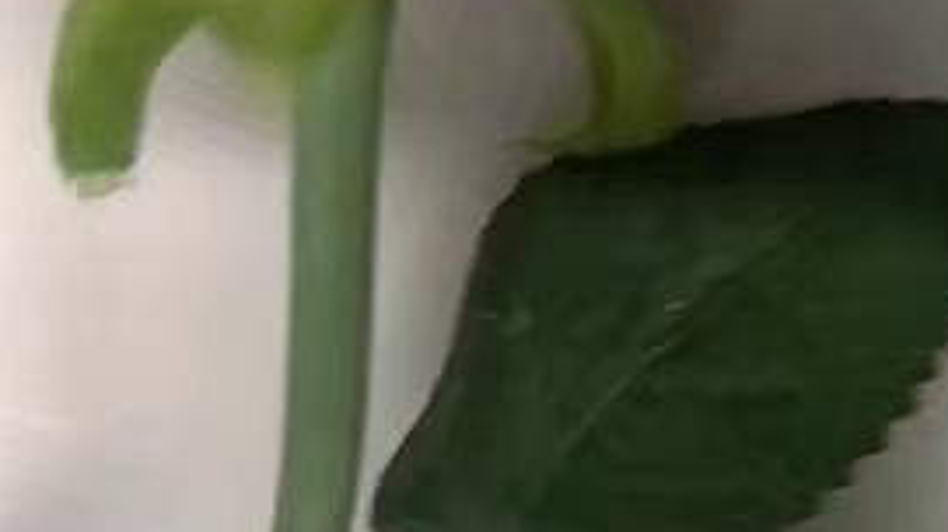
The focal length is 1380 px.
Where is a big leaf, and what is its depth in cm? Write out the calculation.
Pixel: (659, 372)
Endpoints: (482, 240), (899, 414)
Size in pixels = √((899 − 482)² + (414 − 240)²) = 452 px
Actual size ≈ 3.2 cm
Depth = focal length × actual size ÷ size in pixels = 1380 × 3.2 ÷ 452 = 9.8 cm
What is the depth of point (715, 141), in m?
0.100
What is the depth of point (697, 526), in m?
0.095
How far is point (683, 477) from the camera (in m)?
0.095
